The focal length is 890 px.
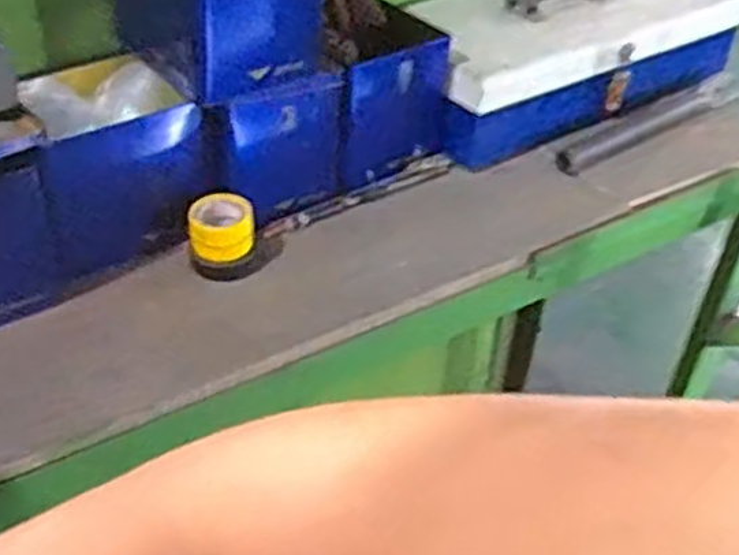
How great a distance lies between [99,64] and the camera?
33.10 inches

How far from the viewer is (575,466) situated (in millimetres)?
260

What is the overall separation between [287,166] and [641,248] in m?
0.375

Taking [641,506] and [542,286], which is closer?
[641,506]

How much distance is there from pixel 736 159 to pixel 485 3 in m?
0.320

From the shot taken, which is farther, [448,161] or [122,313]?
[448,161]

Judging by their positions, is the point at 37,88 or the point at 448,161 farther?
the point at 448,161

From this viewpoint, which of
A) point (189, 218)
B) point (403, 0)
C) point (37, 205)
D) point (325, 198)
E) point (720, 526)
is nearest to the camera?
point (720, 526)

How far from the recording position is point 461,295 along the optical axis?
838 mm

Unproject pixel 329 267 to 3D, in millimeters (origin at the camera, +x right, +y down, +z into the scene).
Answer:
(-37, -9, 828)

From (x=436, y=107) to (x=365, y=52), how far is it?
9.9 cm

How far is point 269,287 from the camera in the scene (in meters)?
0.803

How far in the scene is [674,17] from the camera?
42.02 inches

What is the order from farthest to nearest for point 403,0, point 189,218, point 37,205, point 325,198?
point 403,0 → point 325,198 → point 189,218 → point 37,205

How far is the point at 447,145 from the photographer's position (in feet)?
3.084

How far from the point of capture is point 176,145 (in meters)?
0.789

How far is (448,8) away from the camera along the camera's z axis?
3.383ft

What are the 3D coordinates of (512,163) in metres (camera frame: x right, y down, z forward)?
(0.149, -0.120, 0.971)

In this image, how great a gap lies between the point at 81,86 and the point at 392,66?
0.299 m

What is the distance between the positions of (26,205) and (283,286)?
0.769ft

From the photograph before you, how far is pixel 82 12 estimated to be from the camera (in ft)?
2.738

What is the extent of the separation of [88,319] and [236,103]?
22.9 centimetres

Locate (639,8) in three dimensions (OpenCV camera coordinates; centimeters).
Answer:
(30.1, -30.1, 106.3)
